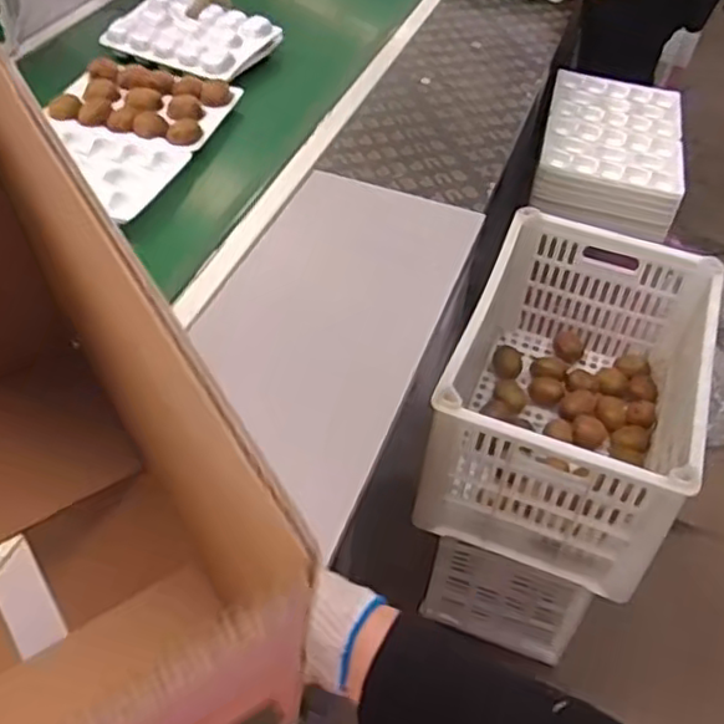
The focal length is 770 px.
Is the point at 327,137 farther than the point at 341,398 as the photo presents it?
Yes

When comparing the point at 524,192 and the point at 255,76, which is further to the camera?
the point at 524,192

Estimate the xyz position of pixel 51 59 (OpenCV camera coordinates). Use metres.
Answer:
(-0.660, -0.645, 1.661)

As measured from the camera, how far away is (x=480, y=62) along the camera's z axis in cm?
172.9

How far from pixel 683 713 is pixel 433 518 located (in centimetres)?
105.1

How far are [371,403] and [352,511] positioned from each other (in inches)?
6.31

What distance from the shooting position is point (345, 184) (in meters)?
1.33

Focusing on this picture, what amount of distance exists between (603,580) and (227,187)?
88.0 centimetres

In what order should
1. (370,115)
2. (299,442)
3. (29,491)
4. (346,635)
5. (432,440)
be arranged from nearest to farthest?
(346,635), (29,491), (299,442), (432,440), (370,115)

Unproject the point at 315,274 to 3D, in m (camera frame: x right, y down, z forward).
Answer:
(-0.070, -0.132, 1.165)

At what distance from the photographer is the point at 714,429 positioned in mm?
2305

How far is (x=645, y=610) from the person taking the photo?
2075 millimetres

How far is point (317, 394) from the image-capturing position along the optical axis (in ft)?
3.22

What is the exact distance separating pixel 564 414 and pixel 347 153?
2.017 feet

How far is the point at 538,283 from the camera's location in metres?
1.50

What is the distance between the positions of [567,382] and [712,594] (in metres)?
0.95

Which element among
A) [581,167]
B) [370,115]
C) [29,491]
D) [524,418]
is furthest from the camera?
[581,167]

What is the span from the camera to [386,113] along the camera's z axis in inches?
60.44

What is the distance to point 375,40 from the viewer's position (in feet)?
5.81

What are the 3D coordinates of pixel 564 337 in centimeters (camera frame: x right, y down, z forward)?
(40.8, -4.9, 154.6)

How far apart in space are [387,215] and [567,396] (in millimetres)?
475

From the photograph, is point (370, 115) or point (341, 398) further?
point (370, 115)

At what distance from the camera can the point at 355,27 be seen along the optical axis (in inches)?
71.92
